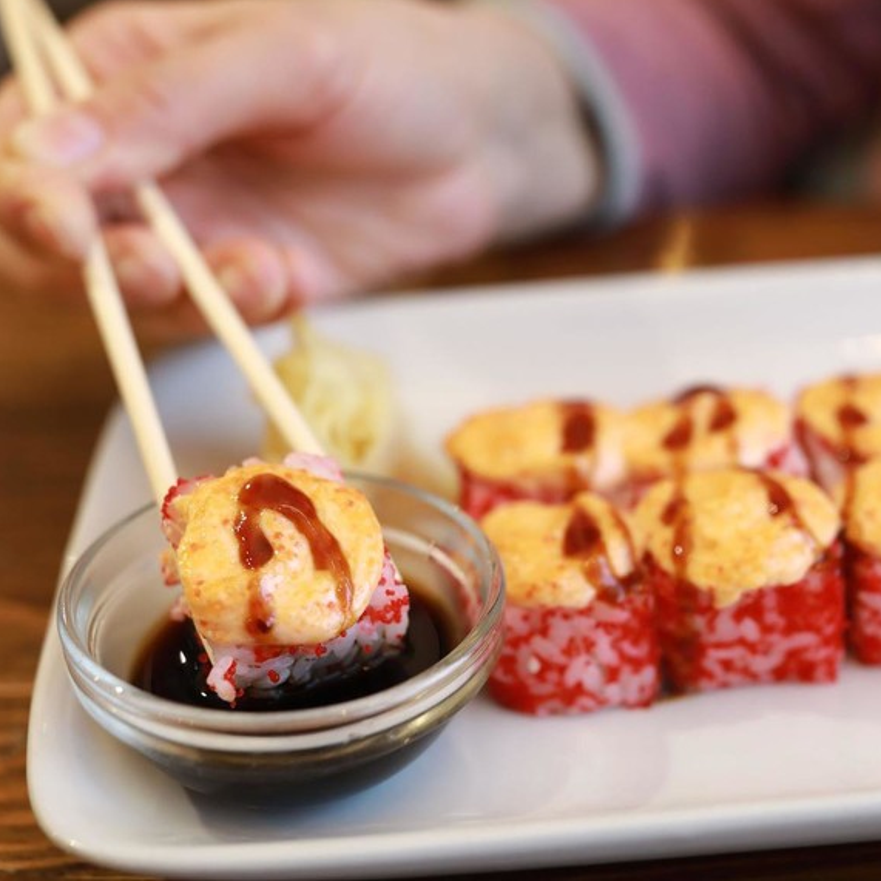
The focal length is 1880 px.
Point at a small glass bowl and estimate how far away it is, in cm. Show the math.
Location: (304, 736)
Edges: (73, 685), (502, 637)
Span in the image = sqrt((502 - 73)^2 + (685 - 637)^2) = 432 px
Real span: about 8.4 cm
Distance = focal length * real span / span in the image = 1880 * 8.4 / 432 = 36.6 cm
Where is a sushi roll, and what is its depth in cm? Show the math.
Location: (283, 577)
Edges: (179, 483), (375, 664)
Span in the image = sqrt((375 - 179)^2 + (664 - 483)^2) = 267 px
Real span: about 5.1 cm
Distance = focal length * real span / span in the image = 1880 * 5.1 / 267 = 35.9 cm
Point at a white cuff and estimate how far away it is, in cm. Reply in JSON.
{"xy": [593, 102], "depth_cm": 61.3}
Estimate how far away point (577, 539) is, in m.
0.408
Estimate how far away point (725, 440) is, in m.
0.445
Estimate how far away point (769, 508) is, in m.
0.412
